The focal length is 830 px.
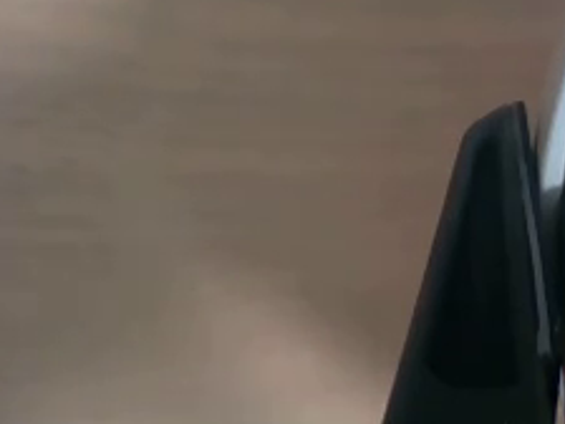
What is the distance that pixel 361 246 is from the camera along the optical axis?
17.7 cm

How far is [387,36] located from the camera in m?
0.196

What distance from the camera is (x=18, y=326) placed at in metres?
0.159

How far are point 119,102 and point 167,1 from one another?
0.027m

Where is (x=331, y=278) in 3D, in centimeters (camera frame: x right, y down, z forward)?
(1.1, 1.4, 17.3)

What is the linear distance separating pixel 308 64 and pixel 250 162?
0.093ft

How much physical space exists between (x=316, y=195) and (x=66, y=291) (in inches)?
2.01

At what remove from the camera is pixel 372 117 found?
18.8 cm

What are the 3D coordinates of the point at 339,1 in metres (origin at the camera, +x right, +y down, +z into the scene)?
(0.014, -0.050, 0.196)

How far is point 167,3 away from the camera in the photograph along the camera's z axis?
18.7 centimetres

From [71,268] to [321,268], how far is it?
47mm

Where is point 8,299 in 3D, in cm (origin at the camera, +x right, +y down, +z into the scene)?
(-4.6, 1.5, 16.0)

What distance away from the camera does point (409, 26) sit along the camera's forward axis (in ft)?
0.651

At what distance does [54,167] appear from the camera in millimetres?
170

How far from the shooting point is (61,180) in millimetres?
169

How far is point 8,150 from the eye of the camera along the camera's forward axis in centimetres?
16.9

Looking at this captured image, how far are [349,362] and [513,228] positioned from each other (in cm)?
8.3
